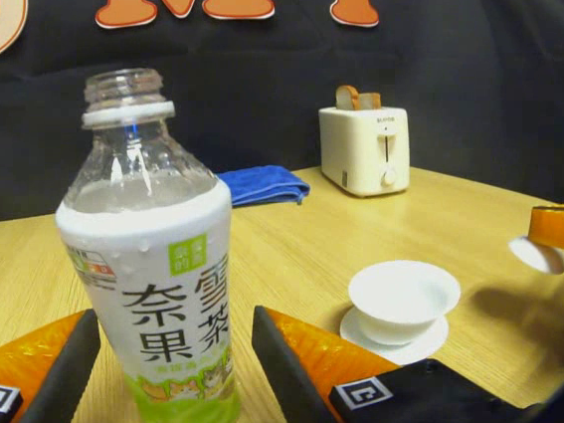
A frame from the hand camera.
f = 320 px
Estimate the true distance between the spot at [64, 174] and the spot at [120, 136]. Report lengths in millimeters. Digits only. Answer: 577
Checking: how far is the spot at [226, 53] from the spot at [167, 330] in millimeters? Digits only. Answer: 616
the depth at the spot at [226, 53] in millimeters? Digits only. Answer: 559
